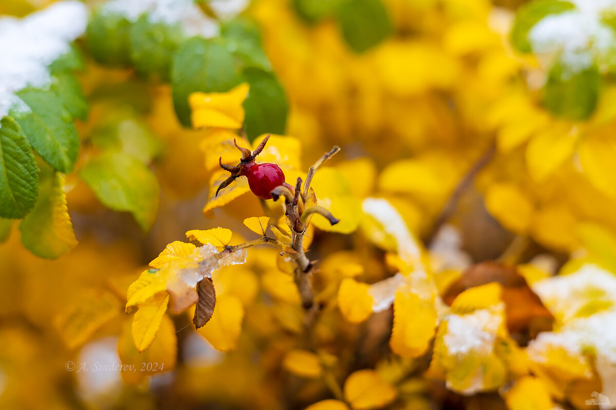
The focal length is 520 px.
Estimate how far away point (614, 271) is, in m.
0.283
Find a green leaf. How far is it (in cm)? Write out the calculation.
Pixel: (49, 219)
Edge pixels: (46, 258), (51, 168)
Apparent size = √((51 − 46)² + (258 − 168)²) = 90 px
Actual size ≈ 3.8 cm
Depth = focal length × actual size ÷ apparent size = 520 × 3.8 ÷ 90 = 22.0 cm
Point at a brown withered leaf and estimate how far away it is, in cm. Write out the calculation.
Pixel: (512, 295)
Edge pixels: (464, 272), (551, 323)
Apparent size = √((551 − 464)² + (323 − 272)²) = 101 px
Actual size ≈ 4.9 cm
Depth = focal length × actual size ÷ apparent size = 520 × 4.9 ÷ 101 = 25.2 cm
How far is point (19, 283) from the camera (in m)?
0.353
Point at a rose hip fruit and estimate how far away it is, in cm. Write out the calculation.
Pixel: (263, 178)
Edge pixels: (241, 170), (281, 184)
Apparent size = √((281 − 241)² + (184 − 170)²) = 42 px
Actual size ≈ 1.6 cm
Depth = focal length × actual size ÷ apparent size = 520 × 1.6 ÷ 42 = 19.8 cm
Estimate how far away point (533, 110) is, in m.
0.304
